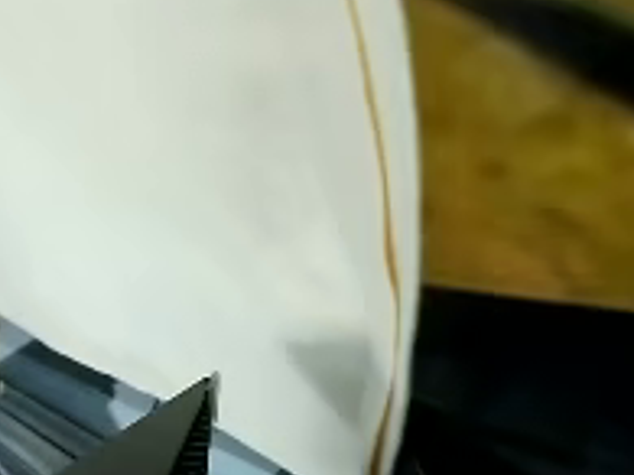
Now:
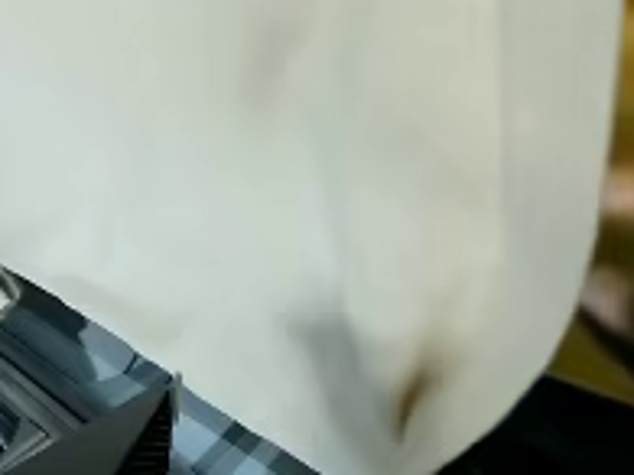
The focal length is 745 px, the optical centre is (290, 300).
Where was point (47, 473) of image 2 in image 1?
on the gripper
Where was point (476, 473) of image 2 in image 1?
on the gripper
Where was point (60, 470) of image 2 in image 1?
on the gripper
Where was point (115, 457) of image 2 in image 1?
on the gripper
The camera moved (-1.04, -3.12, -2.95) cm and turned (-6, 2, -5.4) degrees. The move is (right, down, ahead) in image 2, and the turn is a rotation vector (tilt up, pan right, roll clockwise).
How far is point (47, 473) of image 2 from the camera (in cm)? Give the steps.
In image 1: it moves with the camera, so can't triangulate
Depth by eye ≈ 14.1 cm
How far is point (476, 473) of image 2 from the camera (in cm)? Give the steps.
In image 1: it moves with the camera, so can't triangulate
Depth by eye ≈ 15.1 cm
